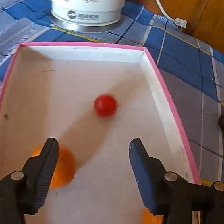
### What is the direct line distance between the pink-rimmed tray at column 168, row 97 and the small red fruit at column 106, row 105? I need it in m. Return JSON.
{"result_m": 0.08}

